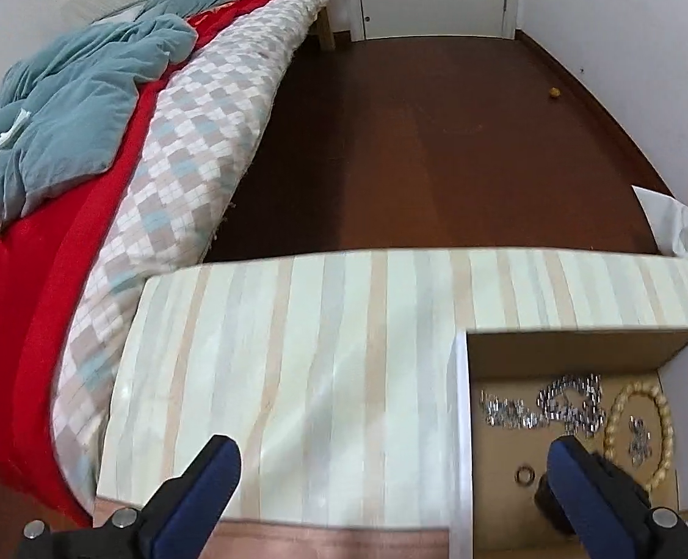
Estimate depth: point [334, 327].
around 27.6 cm
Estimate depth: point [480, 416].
around 21.9 cm
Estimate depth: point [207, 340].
around 29.0 cm
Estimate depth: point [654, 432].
around 18.2 cm
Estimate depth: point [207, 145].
around 46.3 cm
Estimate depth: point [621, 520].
around 5.2 cm
